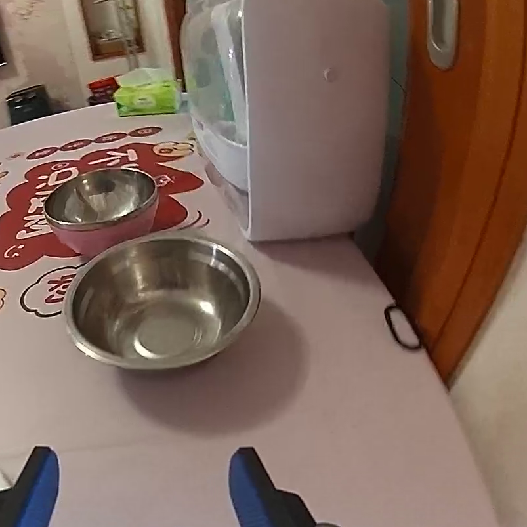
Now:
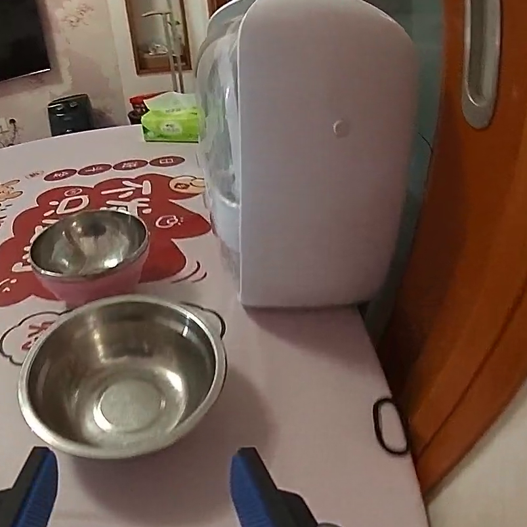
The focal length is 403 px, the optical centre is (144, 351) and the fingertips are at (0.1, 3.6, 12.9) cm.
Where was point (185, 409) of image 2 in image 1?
[221, 330]
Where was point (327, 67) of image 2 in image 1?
[316, 26]
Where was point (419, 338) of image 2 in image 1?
[411, 254]
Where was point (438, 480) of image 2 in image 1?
[454, 366]
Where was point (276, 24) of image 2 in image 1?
out of view
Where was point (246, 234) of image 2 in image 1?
[254, 174]
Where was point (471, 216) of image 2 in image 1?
[446, 139]
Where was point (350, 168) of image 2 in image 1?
[340, 110]
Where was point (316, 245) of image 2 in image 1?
[315, 179]
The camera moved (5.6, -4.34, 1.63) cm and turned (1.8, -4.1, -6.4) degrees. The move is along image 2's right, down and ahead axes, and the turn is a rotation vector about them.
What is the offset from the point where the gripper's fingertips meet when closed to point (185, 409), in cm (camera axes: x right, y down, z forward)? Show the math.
In image 1: (221, 330)
Lens distortion: small
With the camera's turn undone = (221, 330) rotated by (-1.8, 4.1, 6.4) degrees = (252, 353)
Shift in x = 252 - 185 = 67 px
Pixels from centre = 252 - 144 = 108 px
Depth = (focal length * move right - pixels from centre * move ahead) / shift = (403 * 5.6 - 108 * 1.63) / 67 = (2256.8 - 176.04) / 67 = 2080.76 / 67 = 31.1 cm
Right of the camera = (x - centre x) * depth / focal length = (185 - 144) * 31.1 / 403 = 3.2 cm
Down from the camera = (y - centre y) * depth / focal length = (409 - 351) * 31.1 / 403 = 4.5 cm
Offset = (right, down, depth) - fingertips = (3.2, 4.5, 31.1) - (0.1, 3.6, 12.9) = (3.1, 0.9, 18.2) cm
Between the fingers? no
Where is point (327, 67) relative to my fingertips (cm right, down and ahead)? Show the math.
In image 1: (316, 26)
Lens distortion: too large to triangulate
Estimated depth: about 19.0 cm
Right of the camera: about 11.7 cm
Down from the camera: about -18.2 cm
Offset = (right, down, depth) - fingertips = (11.7, -18.2, 19.0) - (0.1, 3.6, 12.9) = (11.6, -21.8, 6.1) cm
Between the fingers? no
